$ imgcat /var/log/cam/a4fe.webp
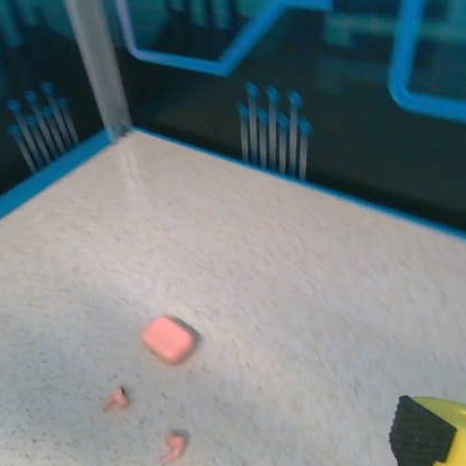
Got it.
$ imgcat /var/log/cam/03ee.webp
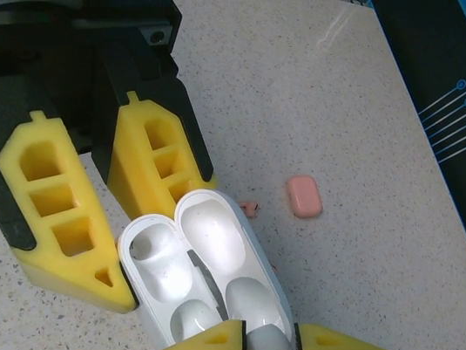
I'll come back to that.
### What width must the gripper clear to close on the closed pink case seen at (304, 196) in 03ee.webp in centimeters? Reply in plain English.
I'd estimate 4.4 centimeters.

